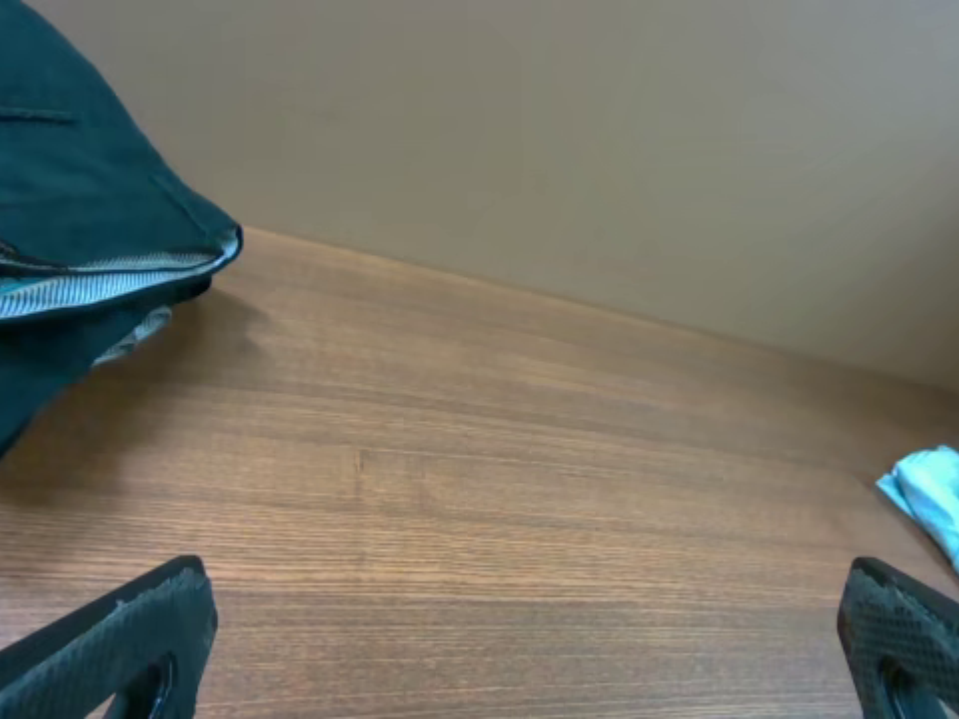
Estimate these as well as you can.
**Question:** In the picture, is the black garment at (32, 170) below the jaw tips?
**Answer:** no

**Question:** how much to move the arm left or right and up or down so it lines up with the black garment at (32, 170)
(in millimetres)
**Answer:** left by 232 millimetres and up by 20 millimetres

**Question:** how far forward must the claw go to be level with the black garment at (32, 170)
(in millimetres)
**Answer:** 235 millimetres

